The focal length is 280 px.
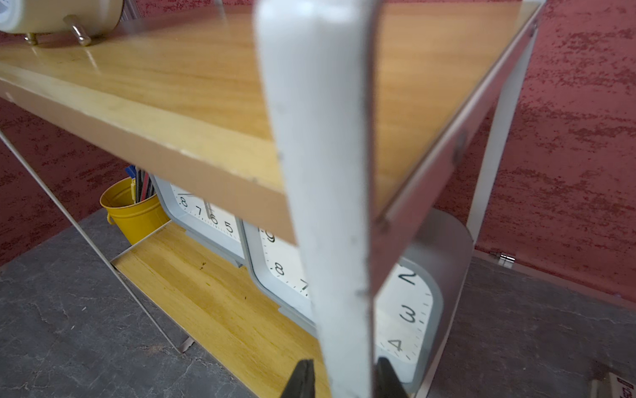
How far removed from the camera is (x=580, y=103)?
11.94 inches

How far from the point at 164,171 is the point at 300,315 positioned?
162mm

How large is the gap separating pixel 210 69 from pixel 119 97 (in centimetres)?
3.0

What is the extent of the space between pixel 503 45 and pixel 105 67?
0.153 metres

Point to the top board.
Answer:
(202, 76)

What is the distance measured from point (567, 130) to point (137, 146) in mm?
428

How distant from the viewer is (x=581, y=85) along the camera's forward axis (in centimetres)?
29.4

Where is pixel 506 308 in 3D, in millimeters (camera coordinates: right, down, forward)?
(261, 141, 365)

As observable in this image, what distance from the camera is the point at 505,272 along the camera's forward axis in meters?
0.410

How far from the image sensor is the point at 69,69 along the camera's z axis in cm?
12.8

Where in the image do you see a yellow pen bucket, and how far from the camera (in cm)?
[133,212], 45.5 cm

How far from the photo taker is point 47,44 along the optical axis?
0.190 meters

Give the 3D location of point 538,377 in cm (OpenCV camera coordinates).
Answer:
(25.5, 19.2, 29.8)

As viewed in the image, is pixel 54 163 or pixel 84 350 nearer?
pixel 84 350

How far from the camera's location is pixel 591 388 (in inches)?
10.89

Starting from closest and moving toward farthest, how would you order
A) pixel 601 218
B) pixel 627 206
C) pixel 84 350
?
1. pixel 627 206
2. pixel 601 218
3. pixel 84 350

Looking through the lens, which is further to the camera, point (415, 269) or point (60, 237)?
point (60, 237)

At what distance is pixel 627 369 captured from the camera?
29.0 centimetres

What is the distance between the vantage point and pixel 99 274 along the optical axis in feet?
1.678
